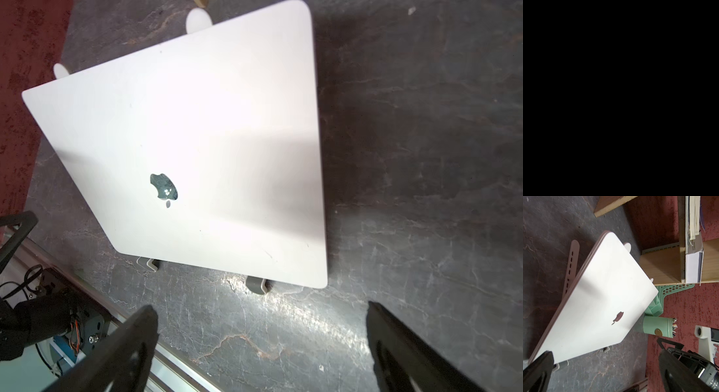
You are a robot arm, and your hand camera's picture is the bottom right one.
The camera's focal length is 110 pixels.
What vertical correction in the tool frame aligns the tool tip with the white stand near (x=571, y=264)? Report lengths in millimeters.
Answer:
31 millimeters up in the tool frame.
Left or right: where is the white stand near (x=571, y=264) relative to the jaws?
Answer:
My answer: left.
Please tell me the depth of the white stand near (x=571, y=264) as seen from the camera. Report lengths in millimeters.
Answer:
I'd estimate 245 millimeters.
